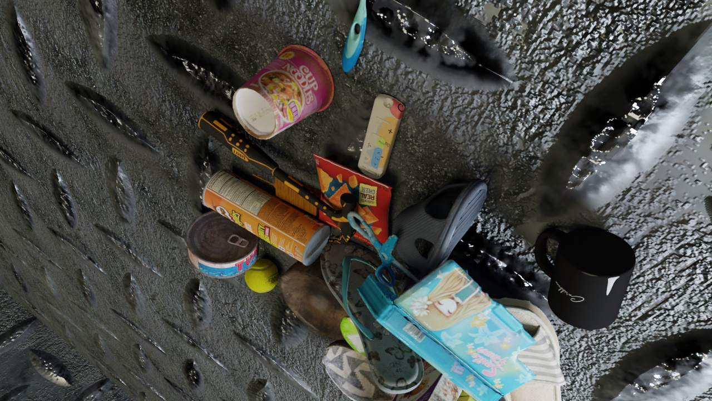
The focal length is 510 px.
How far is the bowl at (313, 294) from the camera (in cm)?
90.4
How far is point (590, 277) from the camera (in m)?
0.556
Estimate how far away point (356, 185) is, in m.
0.737
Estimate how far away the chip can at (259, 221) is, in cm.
86.3
